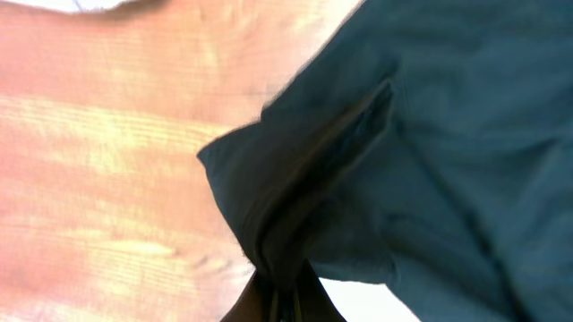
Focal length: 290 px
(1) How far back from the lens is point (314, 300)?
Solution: Approximately 6.2 centimetres
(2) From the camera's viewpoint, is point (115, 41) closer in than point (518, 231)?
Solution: No
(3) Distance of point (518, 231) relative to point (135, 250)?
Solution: Approximately 43.9 centimetres
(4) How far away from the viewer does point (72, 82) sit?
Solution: Approximately 35.8 centimetres
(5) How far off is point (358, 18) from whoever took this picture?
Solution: Approximately 28.4 centimetres
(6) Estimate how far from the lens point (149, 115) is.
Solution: Approximately 34.6 centimetres
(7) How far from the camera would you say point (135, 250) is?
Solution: Approximately 37.7 centimetres
